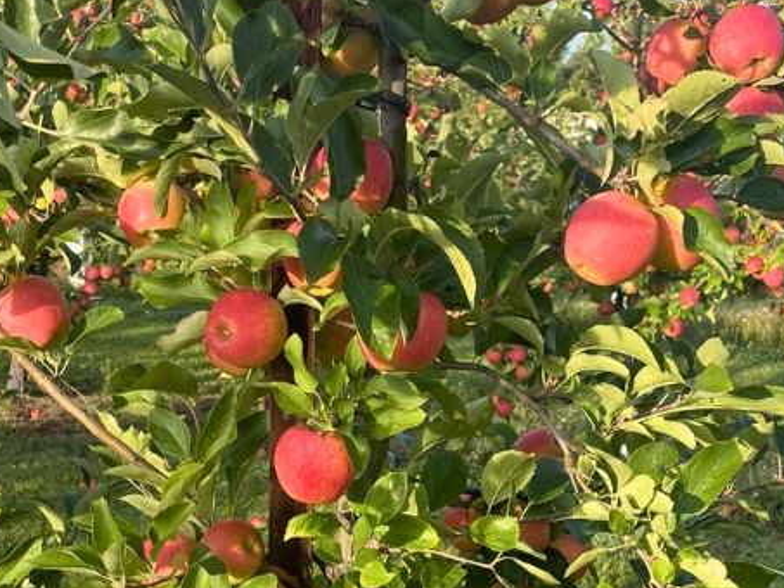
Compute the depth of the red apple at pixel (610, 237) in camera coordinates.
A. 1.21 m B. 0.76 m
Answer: A
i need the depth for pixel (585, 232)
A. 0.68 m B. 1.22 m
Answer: B
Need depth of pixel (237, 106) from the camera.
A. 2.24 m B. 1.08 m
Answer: B
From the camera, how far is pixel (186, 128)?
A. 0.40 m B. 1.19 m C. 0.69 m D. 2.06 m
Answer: B
